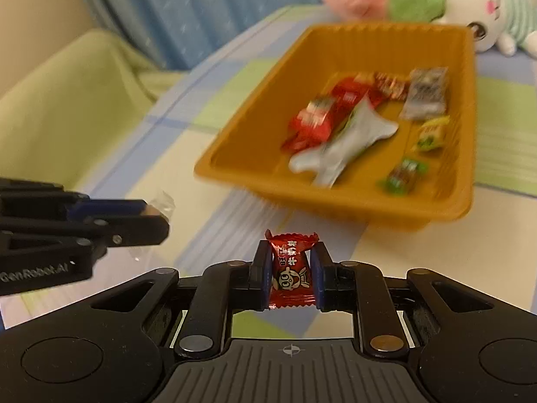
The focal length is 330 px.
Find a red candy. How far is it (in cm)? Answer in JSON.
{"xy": [292, 287], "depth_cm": 12.5}
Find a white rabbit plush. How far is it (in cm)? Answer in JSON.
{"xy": [503, 16], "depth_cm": 33.2}
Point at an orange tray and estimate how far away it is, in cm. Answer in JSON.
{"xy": [244, 156], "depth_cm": 30.4}
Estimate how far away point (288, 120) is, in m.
0.354
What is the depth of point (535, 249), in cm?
19.4
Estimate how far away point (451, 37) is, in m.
0.318
